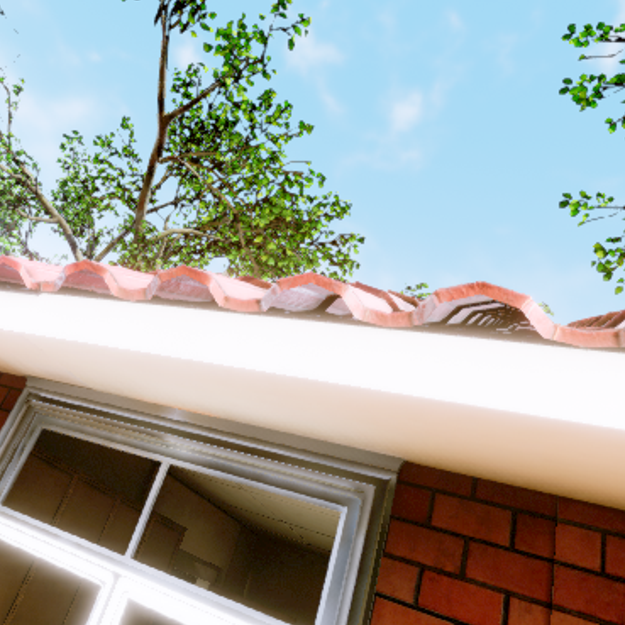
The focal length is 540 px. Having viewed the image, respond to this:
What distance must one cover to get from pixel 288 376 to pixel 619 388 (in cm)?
84

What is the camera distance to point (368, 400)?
1688 mm

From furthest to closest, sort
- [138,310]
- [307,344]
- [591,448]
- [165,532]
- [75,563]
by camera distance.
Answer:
[165,532] → [75,563] → [138,310] → [307,344] → [591,448]

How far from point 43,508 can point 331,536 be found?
270cm

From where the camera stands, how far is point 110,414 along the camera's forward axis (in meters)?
2.55

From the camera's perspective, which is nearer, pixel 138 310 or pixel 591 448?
pixel 591 448

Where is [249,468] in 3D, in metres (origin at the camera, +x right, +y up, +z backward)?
(-0.27, -0.64, -2.25)

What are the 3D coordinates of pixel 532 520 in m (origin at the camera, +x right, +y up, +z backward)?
(0.69, -0.67, -1.91)

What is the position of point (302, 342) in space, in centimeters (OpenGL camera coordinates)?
(-4, -10, -175)

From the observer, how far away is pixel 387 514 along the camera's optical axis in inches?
78.8

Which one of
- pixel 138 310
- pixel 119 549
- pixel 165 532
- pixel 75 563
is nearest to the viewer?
pixel 138 310

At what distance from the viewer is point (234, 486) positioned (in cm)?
434

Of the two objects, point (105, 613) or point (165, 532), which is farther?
point (165, 532)

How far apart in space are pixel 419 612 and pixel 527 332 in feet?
20.2

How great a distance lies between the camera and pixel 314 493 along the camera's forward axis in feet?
7.08

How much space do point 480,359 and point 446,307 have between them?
0.42 m

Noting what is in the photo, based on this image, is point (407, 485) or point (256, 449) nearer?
point (407, 485)

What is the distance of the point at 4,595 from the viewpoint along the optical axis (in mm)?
2779

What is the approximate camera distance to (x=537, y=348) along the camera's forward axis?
1554mm

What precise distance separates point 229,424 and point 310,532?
322 centimetres

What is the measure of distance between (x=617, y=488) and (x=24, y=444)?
8.28 feet

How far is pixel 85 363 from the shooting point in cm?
224

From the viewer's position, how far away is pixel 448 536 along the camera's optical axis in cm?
194
